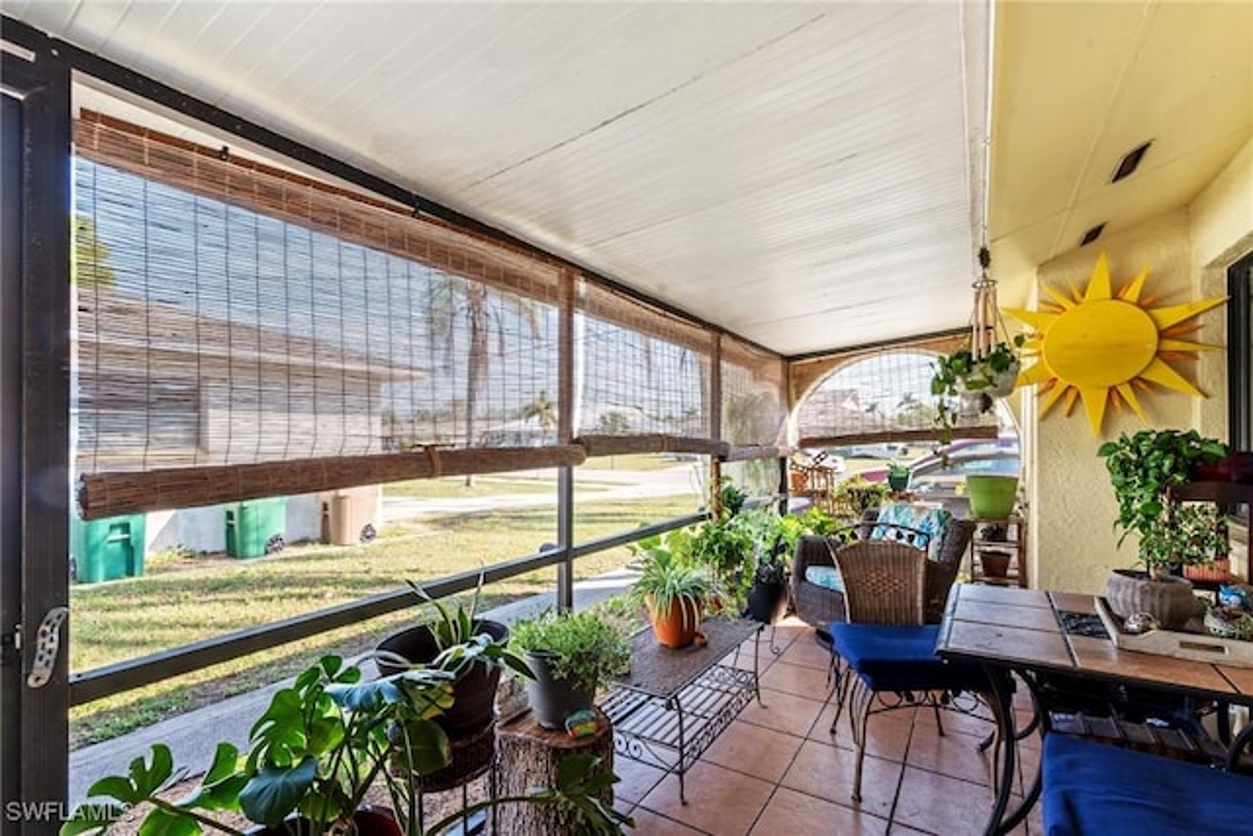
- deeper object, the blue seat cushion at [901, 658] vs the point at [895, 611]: point at [895, 611]
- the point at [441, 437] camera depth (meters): 2.02
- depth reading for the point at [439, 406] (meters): 2.02
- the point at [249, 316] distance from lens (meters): 1.60
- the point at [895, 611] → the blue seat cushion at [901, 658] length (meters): 0.53
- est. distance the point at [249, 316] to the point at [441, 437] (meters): 0.63
